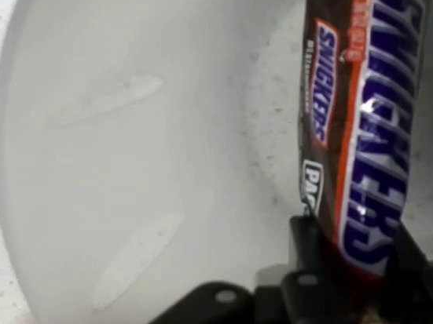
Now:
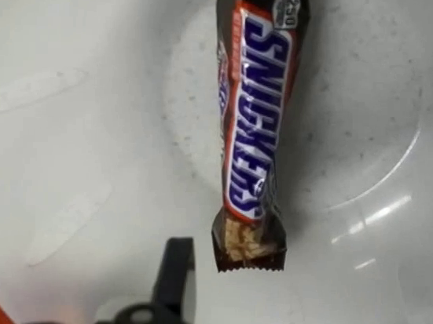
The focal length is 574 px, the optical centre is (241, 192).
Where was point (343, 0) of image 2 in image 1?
out of view
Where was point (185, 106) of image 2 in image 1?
[270, 120]
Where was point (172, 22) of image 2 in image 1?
[261, 20]
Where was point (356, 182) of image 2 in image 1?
out of view
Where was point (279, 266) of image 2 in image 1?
moved
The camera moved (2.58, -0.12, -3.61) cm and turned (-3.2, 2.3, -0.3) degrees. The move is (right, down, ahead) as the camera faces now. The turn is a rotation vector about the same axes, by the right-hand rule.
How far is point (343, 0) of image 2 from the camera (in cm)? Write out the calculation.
In image 1: out of view, so can't triangulate
Depth by eye ≈ 21.2 cm
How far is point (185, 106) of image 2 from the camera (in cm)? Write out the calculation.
In image 1: (270, 120)
Lens distortion: small
Without the rotation = (270, 120) rotated by (3.2, -2.3, 0.3) degrees = (248, 87)
Disparity in x = 248 − 185 = 63 px
Pixels from centre = 248 − 241 = 7 px
Depth = (focal length × move right − pixels from centre × move ahead) / disparity = (574 × 2.58 − 7 × (-3.61)) / 63 = (1480.92 − (-25.27)) / 63 = 1506.19 / 63 = 23.9 cm
